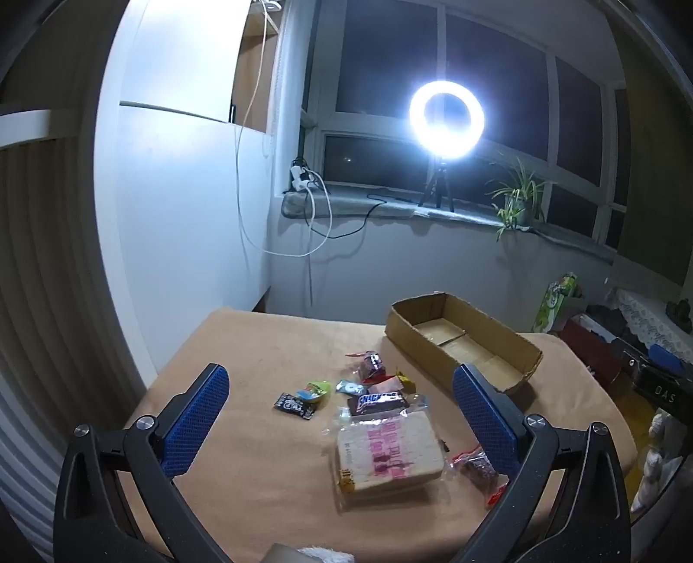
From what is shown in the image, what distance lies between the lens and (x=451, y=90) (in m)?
0.663

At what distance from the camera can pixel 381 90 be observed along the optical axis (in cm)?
124.5

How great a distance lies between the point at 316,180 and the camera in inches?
36.58

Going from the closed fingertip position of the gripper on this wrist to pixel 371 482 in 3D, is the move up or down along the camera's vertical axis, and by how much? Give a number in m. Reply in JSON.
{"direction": "down", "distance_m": 0.147}

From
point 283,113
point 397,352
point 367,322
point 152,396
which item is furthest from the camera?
point 367,322

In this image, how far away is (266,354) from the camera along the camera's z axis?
413mm

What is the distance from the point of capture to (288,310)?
0.982m

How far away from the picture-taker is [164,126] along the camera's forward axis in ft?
0.878

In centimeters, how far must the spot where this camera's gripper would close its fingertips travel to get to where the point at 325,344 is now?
32.8

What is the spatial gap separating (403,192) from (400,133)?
14.51 inches

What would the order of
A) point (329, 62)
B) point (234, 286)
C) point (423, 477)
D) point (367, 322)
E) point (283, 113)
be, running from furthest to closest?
point (329, 62) > point (367, 322) > point (283, 113) > point (234, 286) > point (423, 477)

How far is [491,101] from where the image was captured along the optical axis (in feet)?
3.911

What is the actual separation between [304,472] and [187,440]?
8.77 inches

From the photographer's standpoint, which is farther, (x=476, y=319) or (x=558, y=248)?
(x=558, y=248)

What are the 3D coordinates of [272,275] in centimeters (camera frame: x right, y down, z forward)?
(-24.9, -4.4, 92.9)

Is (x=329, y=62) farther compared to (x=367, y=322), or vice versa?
(x=329, y=62)

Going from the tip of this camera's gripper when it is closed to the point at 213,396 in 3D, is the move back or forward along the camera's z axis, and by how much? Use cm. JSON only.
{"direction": "back", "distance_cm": 3.9}

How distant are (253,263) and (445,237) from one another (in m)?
0.617

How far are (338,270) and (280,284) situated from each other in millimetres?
217

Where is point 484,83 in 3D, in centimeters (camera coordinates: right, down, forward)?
(91.3, -130.9, 114.2)

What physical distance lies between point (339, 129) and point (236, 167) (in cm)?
105.8

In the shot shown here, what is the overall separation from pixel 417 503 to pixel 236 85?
107.1 cm

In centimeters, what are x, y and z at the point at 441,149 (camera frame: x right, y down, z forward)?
(33.8, -47.1, 77.8)

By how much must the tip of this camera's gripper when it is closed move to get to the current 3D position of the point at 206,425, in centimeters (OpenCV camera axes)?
(-5.2, 1.8, -4.8)

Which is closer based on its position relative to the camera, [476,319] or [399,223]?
[476,319]

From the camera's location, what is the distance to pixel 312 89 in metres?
1.228

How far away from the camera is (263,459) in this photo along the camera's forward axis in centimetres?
24.3
